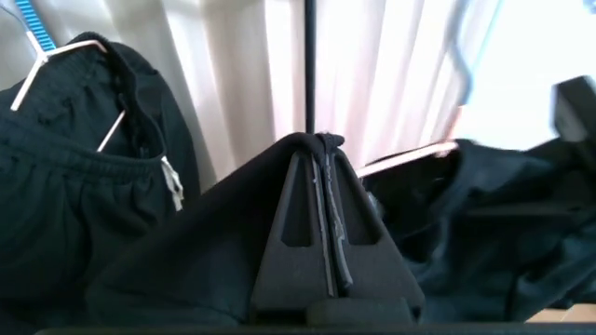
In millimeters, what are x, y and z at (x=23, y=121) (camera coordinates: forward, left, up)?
(270, 245, 42)

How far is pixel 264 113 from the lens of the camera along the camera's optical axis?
83.8 centimetres

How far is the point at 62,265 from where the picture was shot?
28.8 centimetres

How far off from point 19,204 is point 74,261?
0.239 ft

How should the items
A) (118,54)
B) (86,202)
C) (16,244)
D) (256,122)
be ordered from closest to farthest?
(16,244), (86,202), (118,54), (256,122)

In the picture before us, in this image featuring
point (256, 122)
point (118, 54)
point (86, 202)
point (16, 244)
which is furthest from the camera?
point (256, 122)

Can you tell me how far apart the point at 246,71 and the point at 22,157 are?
555 mm

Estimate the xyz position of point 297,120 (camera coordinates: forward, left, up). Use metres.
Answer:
(0.905, -0.007, 0.143)

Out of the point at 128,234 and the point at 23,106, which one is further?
the point at 128,234

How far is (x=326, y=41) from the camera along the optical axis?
32.15 inches

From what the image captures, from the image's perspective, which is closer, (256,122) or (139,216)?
(139,216)

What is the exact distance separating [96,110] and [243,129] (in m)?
0.449

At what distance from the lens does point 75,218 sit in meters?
0.313

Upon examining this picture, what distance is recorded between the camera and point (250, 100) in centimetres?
80.0

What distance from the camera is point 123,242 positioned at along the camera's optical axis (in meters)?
0.352

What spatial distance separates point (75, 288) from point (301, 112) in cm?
69.7

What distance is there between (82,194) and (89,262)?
0.074 meters

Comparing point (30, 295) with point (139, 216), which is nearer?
point (30, 295)

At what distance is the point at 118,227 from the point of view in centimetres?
35.5

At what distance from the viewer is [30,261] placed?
266 mm

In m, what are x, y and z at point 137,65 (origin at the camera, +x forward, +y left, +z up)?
(0.468, 0.246, 0.160)

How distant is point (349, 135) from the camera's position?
1088 millimetres

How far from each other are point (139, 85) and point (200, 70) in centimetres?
28.0
